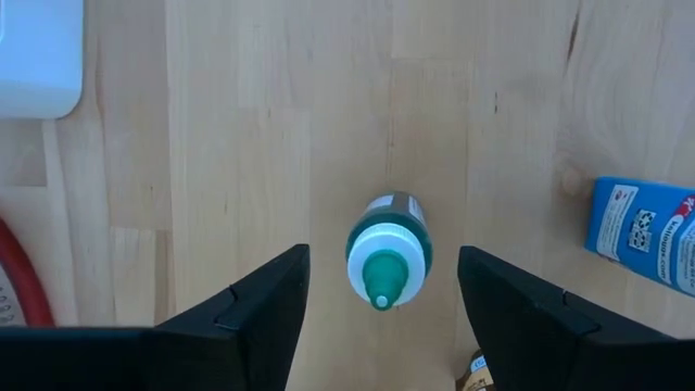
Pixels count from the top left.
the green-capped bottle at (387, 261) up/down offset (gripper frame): Down 0.3 cm
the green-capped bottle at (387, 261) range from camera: 11.4 cm
